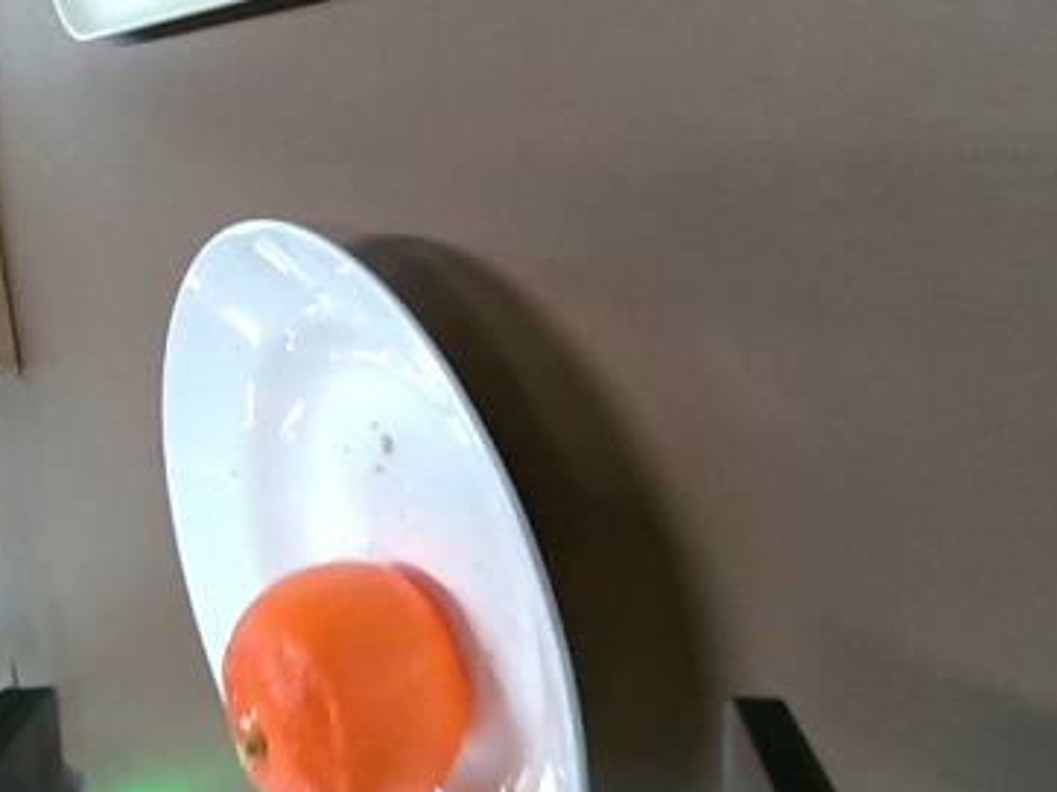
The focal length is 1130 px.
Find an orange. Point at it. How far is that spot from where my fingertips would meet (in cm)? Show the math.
Where the fingertips would meet: at (403, 720), depth ≈ 16.4 cm
Orange: at (343, 670), depth ≈ 30.2 cm
Ahead = object depth - fingertip depth = 30.2 - 16.4 = 13.8 cm
Right of the fingertips ≈ -2.5 cm
Down from the fingertips ≈ 3.7 cm
Straight-line distance = √(ahead² + right² + down²) = √(13.8² + (-2.5)² + 3.7²) = 14.5 cm
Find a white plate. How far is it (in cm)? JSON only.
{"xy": [325, 436], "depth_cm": 36.7}
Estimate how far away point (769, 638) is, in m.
0.23
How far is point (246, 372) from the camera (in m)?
0.37
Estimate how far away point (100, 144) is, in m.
0.51
